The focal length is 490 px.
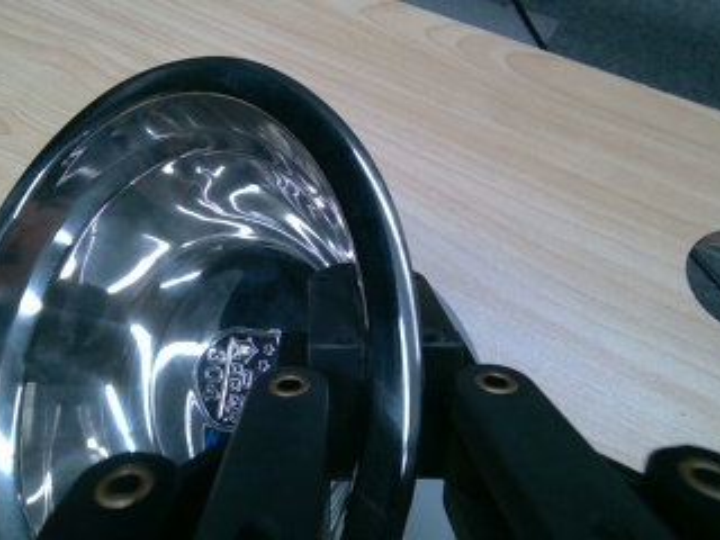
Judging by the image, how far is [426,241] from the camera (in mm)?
234

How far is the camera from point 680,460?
2.44 inches

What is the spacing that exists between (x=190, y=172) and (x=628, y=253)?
193 millimetres

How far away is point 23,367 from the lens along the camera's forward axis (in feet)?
0.461

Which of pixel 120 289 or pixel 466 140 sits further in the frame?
pixel 466 140

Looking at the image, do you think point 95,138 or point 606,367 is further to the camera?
point 606,367

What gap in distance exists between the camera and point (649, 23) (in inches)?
48.15

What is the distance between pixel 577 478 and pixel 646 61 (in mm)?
1390

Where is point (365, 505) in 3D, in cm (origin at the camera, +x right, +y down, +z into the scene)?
(0.1, 3.4, 7.0)

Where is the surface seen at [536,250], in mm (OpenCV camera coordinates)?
(80, -9, 230)

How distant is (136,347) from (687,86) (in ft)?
4.430

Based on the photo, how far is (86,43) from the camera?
0.290m

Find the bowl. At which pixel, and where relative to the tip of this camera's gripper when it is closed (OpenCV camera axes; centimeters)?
[151,316], offset (-7.0, 0.9, 4.5)

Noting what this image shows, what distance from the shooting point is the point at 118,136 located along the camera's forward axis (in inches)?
5.25

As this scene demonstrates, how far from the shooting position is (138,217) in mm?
155

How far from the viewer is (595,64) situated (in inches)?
46.61

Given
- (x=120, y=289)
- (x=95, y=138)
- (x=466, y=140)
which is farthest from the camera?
(x=466, y=140)

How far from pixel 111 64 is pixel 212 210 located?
198 mm
